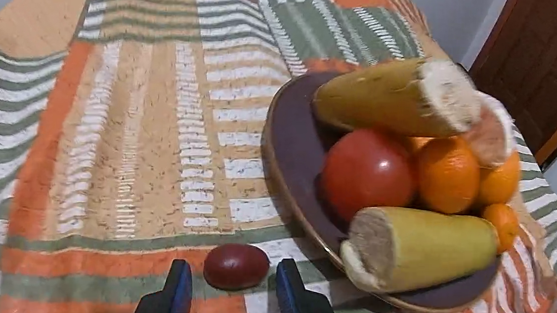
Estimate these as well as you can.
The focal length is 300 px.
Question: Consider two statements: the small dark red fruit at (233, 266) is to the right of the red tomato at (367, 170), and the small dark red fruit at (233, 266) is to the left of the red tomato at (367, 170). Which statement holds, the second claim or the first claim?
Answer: the second claim

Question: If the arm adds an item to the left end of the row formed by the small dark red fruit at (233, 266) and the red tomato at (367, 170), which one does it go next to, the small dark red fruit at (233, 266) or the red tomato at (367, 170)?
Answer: the small dark red fruit

